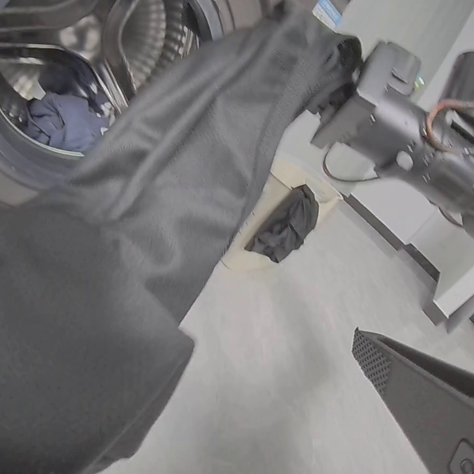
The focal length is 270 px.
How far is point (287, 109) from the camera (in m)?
0.148
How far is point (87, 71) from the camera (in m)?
0.514
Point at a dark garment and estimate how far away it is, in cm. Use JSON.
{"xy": [284, 231], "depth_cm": 71.5}
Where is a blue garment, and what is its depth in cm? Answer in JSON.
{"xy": [61, 121], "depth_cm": 42.8}
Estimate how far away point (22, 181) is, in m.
0.313
